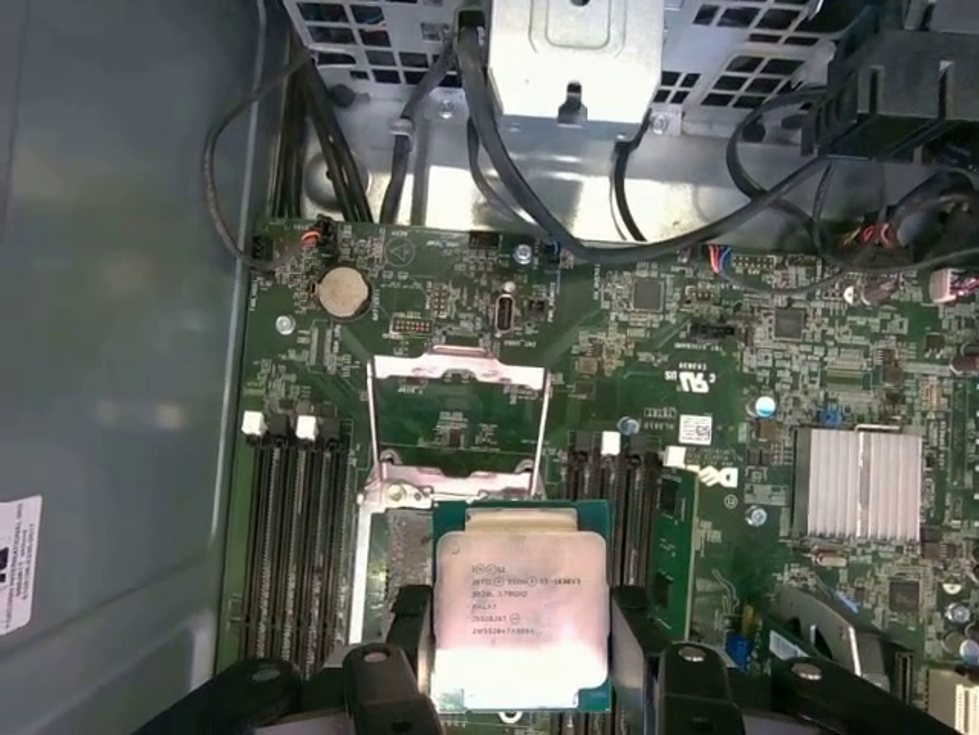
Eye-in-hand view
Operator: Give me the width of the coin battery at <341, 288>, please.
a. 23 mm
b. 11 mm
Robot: a
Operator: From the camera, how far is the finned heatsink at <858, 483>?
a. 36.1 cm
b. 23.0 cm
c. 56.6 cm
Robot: b
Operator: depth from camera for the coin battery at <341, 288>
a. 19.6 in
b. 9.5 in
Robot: b
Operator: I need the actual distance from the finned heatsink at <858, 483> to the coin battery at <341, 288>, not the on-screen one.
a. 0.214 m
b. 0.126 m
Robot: a
